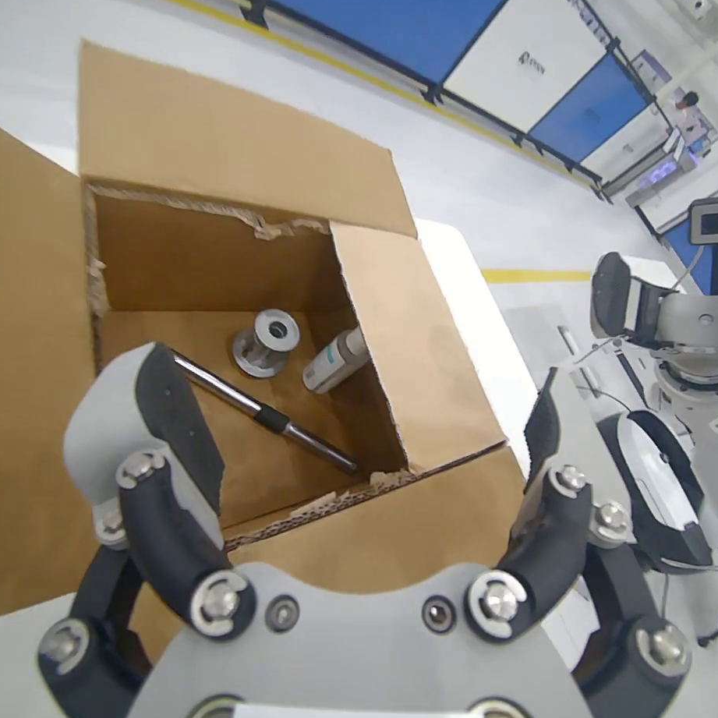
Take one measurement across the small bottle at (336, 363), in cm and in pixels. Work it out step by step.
Actual size ≈ 4.1 cm
Edge pixels: (325, 346), (347, 378)
Size in the image = √((347 - 325)² + (378 - 346)²) = 39 px
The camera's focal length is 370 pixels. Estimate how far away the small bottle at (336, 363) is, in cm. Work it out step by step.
Distance = focal length · actual size / size in the image = 370 · 4.1 / 39 = 38.9 cm
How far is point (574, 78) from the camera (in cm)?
308.1
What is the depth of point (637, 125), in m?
3.919
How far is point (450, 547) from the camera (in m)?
0.254
